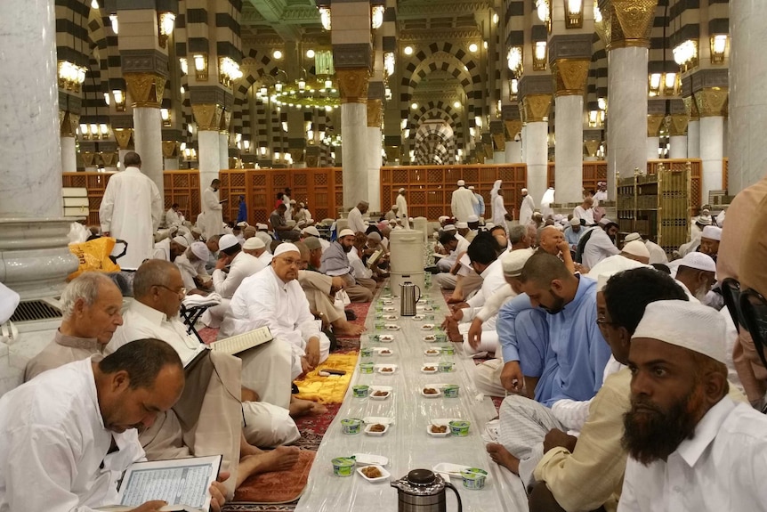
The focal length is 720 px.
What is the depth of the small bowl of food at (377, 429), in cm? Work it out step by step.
Edge pixels: (364, 428), (388, 429)
Actual size ≈ 11.5 cm
Apparent size = √((388 − 364)² + (429 − 428)²) = 24 px
Depth = focal length × actual size / apparent size = 720 × 11.5 / 24 = 345.0 cm
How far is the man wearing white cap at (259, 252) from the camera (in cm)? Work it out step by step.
Edge pixels: (244, 241), (271, 260)
Actual size ≈ 27.9 cm
Apparent size = √((271 − 244)² + (260 − 241)²) = 33 px
Depth = focal length × actual size / apparent size = 720 × 27.9 / 33 = 608.7 cm
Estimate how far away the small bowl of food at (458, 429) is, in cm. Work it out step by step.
Edge pixels: (448, 426), (470, 426)
Actual size ≈ 10.2 cm
Apparent size = 470 − 448 = 22 px
Depth = focal length × actual size / apparent size = 720 × 10.2 / 22 = 333.8 cm
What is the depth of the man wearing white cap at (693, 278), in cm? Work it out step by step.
Edge pixels: (712, 257), (688, 292)
Actual size ≈ 25.3 cm
Apparent size = √((712 − 688)² + (292 − 257)²) = 42 px
Depth = focal length × actual size / apparent size = 720 × 25.3 / 42 = 433.7 cm
